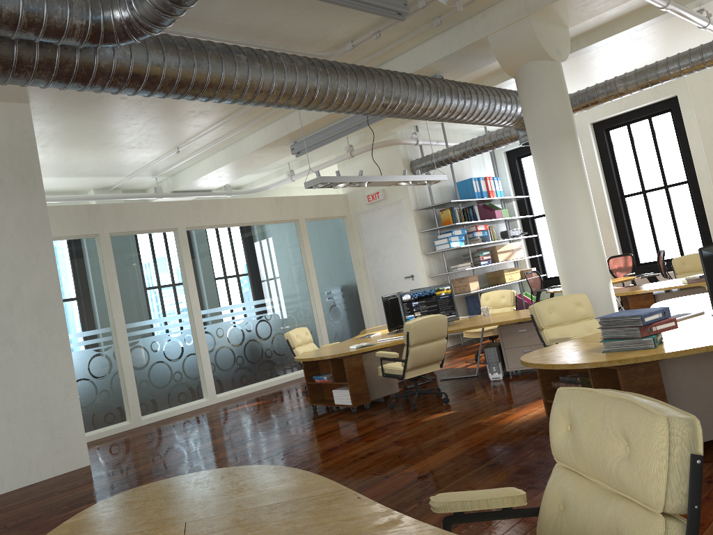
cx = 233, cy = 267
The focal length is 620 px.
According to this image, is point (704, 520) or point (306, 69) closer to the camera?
point (704, 520)

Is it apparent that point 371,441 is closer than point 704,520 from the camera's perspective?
No

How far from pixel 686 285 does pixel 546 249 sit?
11761 millimetres

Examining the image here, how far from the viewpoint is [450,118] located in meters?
7.72

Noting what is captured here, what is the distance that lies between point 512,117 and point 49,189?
8.23 m

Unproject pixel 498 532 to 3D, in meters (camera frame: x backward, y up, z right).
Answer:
(-3.43, -1.47, 1.48)

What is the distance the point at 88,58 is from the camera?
4.46 meters

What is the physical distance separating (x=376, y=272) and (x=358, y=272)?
0.38 m

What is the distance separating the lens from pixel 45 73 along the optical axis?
14.3ft

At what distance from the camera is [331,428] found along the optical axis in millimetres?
6857

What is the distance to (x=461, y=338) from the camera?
1208 cm

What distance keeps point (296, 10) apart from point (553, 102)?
3246mm

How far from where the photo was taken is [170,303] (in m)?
10.3

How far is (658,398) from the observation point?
12.8 feet

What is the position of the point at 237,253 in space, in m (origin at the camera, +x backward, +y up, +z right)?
(-11.33, 0.25, 0.09)

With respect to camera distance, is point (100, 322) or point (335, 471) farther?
point (100, 322)

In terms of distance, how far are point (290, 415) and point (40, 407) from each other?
313cm

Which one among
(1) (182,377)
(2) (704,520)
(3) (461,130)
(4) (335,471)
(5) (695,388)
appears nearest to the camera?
(2) (704,520)

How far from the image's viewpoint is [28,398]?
6996 mm

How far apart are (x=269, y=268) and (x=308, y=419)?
15.0 ft

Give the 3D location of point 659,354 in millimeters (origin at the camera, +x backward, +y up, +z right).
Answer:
(-3778, -535, 2606)

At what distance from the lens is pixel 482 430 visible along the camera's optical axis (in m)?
5.58

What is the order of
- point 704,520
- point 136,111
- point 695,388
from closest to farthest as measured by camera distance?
point 704,520
point 695,388
point 136,111
